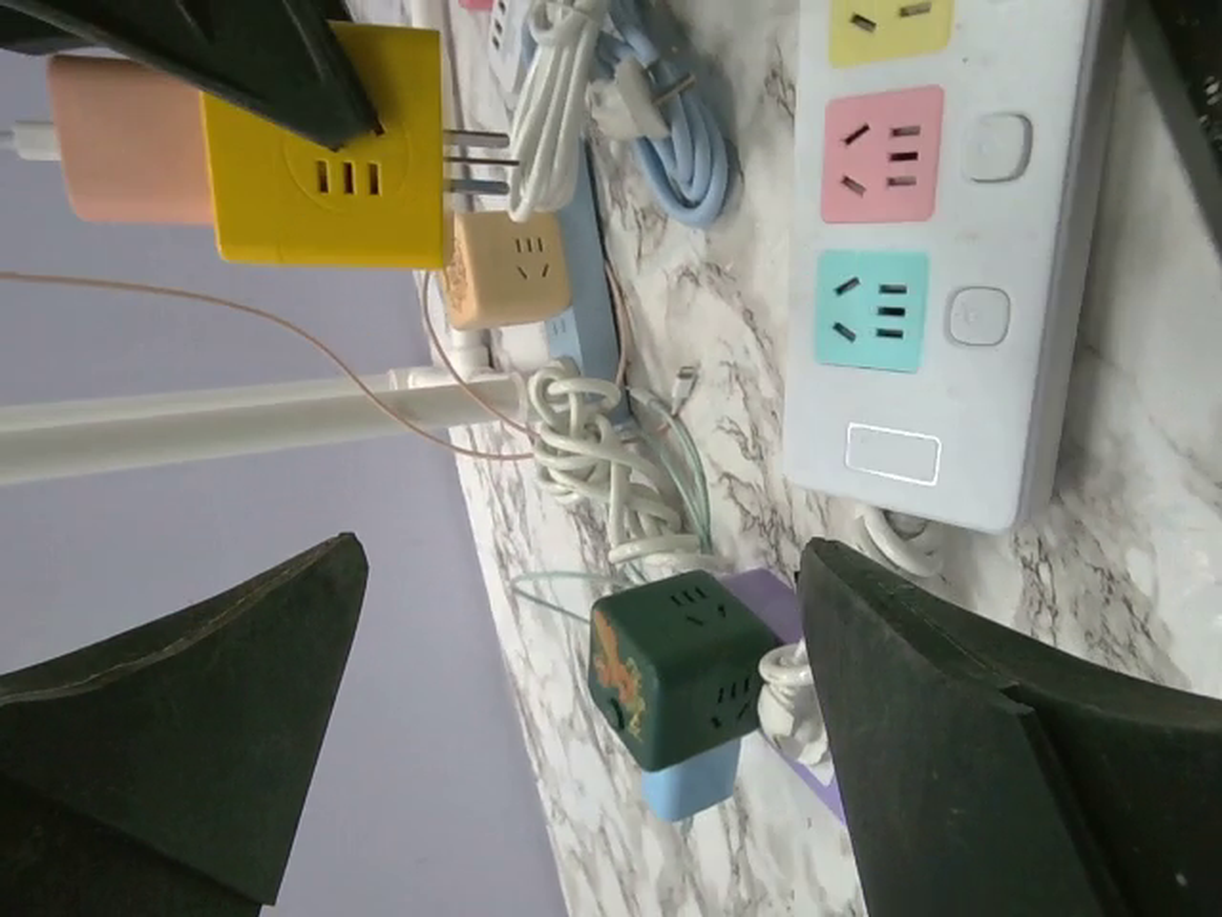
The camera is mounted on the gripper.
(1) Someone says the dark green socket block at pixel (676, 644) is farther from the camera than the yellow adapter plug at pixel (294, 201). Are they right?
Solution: yes
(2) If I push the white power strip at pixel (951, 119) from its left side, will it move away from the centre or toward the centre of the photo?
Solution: away from the centre
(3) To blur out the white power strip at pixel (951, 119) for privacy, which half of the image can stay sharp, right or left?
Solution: left
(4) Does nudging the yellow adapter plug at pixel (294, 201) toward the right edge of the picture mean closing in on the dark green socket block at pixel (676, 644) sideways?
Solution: yes
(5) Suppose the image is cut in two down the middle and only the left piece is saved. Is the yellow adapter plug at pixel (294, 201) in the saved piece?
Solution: yes
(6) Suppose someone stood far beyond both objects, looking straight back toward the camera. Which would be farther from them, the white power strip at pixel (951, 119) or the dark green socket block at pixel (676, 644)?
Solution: the white power strip
